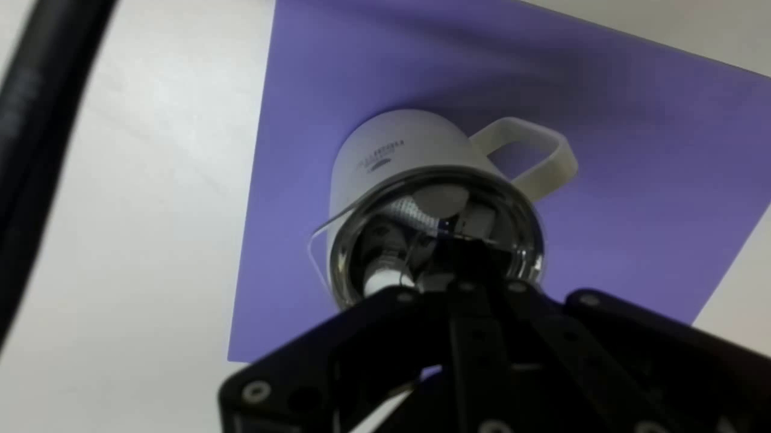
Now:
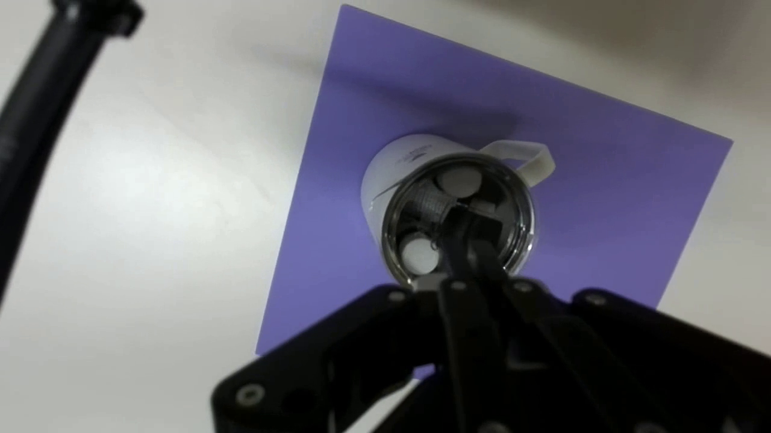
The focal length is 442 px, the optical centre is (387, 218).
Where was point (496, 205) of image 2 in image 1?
[491, 229]
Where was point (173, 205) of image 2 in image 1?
[106, 202]
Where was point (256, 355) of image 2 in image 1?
[227, 356]
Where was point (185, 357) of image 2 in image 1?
[148, 359]
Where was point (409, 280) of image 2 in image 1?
hidden
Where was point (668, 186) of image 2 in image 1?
[732, 165]
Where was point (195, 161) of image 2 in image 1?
[123, 149]
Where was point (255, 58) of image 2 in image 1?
[179, 13]
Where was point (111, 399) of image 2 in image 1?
[77, 399]
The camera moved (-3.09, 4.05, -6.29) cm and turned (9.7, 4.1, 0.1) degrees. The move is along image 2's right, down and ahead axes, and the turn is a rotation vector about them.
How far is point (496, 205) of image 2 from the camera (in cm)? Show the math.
In image 1: (491, 229)
Lens distortion: small
With the camera's turn undone = (491, 229) rotated by (-9.7, -4.1, -0.1) degrees = (460, 304)
Parallax in y = 304 - 205 = 99 px
Pixels from centre = 304 - 218 = 86 px
Depth = (focal length * move down - pixels from centre * move ahead) / parallax = (442 * 4.05 - 86 * (-6.29)) / 99 = (1790.1 - (-540.94)) / 99 = 2331.04 / 99 = 23.5 cm
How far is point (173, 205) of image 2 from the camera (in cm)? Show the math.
In image 1: (106, 202)
Lens distortion: small
With the camera's turn undone = (106, 202) rotated by (-9.7, -4.1, -0.1) degrees = (57, 279)
Parallax in x = 57 - 173 = -116 px
Pixels from centre = 57 - 387 = -330 px
Depth = (focal length * move right - pixels from centre * move ahead) / parallax = (442 * (-3.09) - (-330) * (-6.29)) / (-116) = (-1365.78 - 2075.7) / (-116) = -3441.48 / (-116) = 29.7 cm
